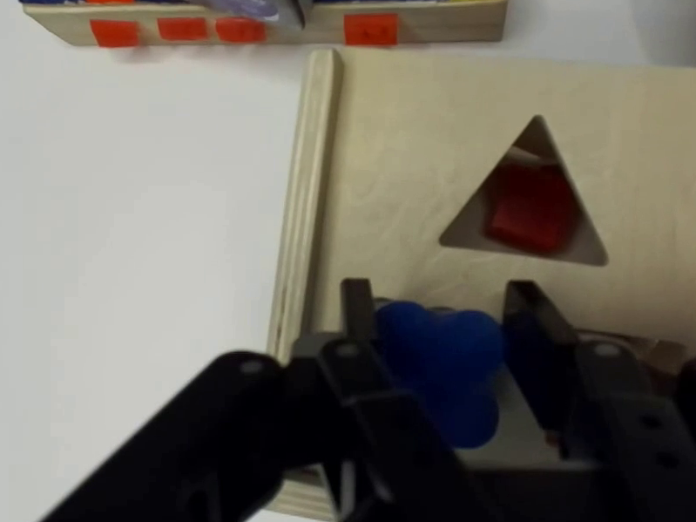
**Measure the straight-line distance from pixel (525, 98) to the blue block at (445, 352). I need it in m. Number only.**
0.086

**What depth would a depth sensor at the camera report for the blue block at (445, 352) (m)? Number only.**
0.163

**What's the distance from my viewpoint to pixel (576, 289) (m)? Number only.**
0.194

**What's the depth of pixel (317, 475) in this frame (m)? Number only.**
0.200

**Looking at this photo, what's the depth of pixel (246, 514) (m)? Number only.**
0.115

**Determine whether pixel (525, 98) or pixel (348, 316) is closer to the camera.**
pixel (348, 316)

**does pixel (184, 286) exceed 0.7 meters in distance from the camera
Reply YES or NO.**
NO

